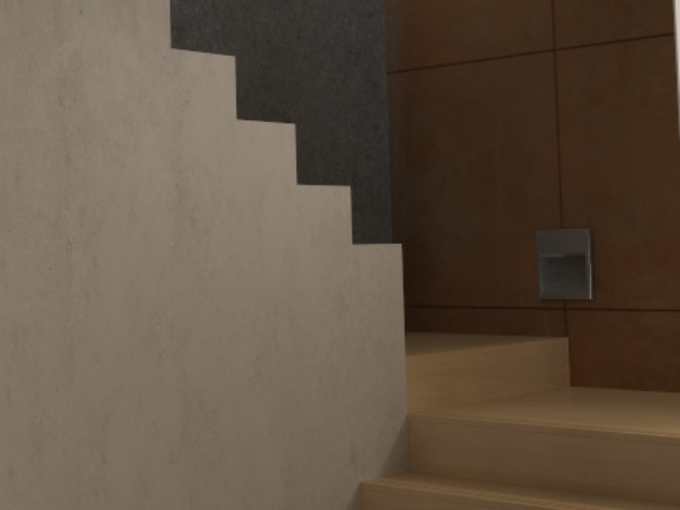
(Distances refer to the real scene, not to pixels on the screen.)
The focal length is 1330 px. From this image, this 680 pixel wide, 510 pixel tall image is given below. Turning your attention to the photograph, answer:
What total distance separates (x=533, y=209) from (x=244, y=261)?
1.74m

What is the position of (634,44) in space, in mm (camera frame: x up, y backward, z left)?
(762, -4896, -1055)

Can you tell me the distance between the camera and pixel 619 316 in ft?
16.3

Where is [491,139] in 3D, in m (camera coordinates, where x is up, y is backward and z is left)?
(0.46, -5.29, -0.59)

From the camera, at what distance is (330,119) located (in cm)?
531

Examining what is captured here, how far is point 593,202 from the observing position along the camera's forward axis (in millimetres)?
5017

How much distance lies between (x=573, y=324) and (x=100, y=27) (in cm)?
242

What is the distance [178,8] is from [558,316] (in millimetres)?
1825

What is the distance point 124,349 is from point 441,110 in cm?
239

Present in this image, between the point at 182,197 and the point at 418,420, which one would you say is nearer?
the point at 182,197

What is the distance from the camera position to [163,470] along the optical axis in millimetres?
3513

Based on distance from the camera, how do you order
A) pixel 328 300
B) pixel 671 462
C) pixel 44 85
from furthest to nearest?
1. pixel 328 300
2. pixel 671 462
3. pixel 44 85

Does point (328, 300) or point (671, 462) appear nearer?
point (671, 462)

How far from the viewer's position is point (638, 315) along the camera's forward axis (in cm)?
492

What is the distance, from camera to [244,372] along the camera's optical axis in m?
3.76

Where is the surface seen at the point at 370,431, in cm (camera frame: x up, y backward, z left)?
(-54, -419, -9)

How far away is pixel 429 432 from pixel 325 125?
151cm

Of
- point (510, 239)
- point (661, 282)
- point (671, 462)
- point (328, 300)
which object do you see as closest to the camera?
point (671, 462)

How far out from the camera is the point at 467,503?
12.8 feet

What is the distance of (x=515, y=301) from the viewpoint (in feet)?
17.2

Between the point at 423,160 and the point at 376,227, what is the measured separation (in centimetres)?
34

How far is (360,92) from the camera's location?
5463 millimetres

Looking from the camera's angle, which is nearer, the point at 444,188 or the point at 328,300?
the point at 328,300
